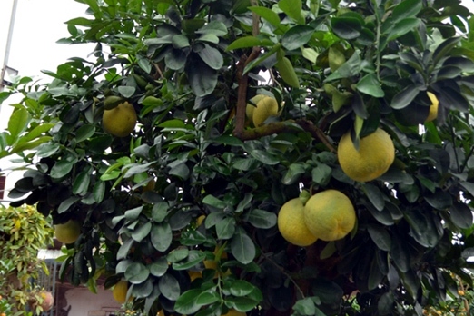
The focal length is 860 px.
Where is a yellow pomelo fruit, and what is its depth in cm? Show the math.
Pixel: (366, 155)
Opposite edges: (339, 164), (392, 147)
Apparent size = √((392 - 339)² + (164 - 147)²) = 56 px
Real size ≈ 14.1 cm
Distance from the camera = focal length · real size / apparent size = 860 · 14.1 / 56 = 216.5 cm
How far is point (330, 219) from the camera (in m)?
2.23
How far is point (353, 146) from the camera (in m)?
2.17
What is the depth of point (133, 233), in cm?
245.7
